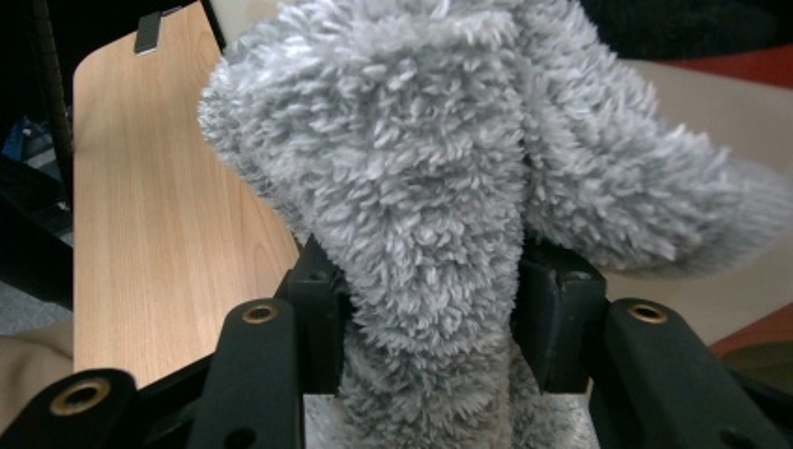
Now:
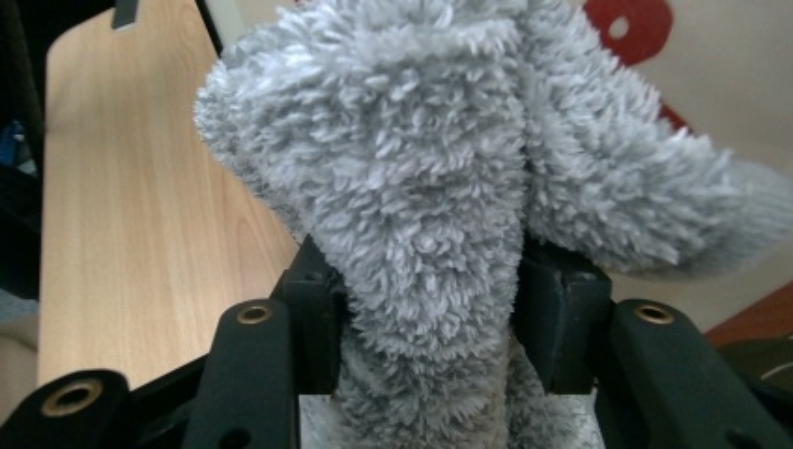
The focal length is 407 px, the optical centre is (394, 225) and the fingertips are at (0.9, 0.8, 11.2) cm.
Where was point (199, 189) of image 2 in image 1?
[218, 215]
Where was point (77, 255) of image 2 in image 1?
[107, 271]
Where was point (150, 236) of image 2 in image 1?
[174, 257]
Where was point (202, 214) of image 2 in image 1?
[222, 237]
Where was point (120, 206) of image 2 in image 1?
[145, 227]
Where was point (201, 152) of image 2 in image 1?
[219, 179]
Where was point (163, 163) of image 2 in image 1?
[185, 188]
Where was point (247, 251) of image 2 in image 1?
[264, 275]
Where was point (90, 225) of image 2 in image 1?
[118, 244]
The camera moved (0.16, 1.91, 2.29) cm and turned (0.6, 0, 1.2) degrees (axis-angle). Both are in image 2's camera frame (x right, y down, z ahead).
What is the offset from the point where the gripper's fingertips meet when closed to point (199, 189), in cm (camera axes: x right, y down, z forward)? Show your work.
Same point in image 1: (218, 215)
Lens distortion: small
Corrected for the turn = (218, 215) rotated by (-0.6, 0, -1.2) degrees = (218, 223)
Parallax in y = 223 - 189 = 34 px
Pixels from centre = 223 - 225 = -2 px
Depth = (focal length * move down - pixels from centre * move ahead) / parallax = (407 * 1.91 - (-2) * 2.29) / 34 = (777.37 - (-4.58)) / 34 = 781.95 / 34 = 23.0 cm
Right of the camera = (x - centre x) * depth / focal length = (199 - 394) * 23.0 / 407 = -11.0 cm
Down from the camera = (y - centre y) * depth / focal length = (189 - 225) * 23.0 / 407 = -2.0 cm
From the fingertips = (right, down, depth) - fingertips = (-11.0, -2.0, 23.0) - (0.9, 0.8, 11.2) = (-11.9, -2.8, 11.8) cm
Between the fingers? no
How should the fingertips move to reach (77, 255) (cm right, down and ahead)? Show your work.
Same point in image 1: (107, 271)
Lens distortion: small
Corrected for the turn = (107, 271) rotated by (-0.6, 0, -1.2) degrees = (108, 281)
Parallax in x = 108 - 77 = 31 px
Pixels from centre = 108 - 394 = -286 px
Depth = (focal length * move right - pixels from centre * move ahead) / parallax = (407 * 0.16 - (-286) * 2.29) / 31 = (65.12 - (-654.94)) / 31 = 720.06 / 31 = 23.2 cm
Right of the camera ≈ -18.3 cm
Down from the camera ≈ 1.7 cm
From the fingertips = (right, down, depth) - fingertips = (-18.3, 1.7, 23.2) - (0.9, 0.8, 11.2) = (-19.2, 0.9, 12.0) cm
Between the fingers? no
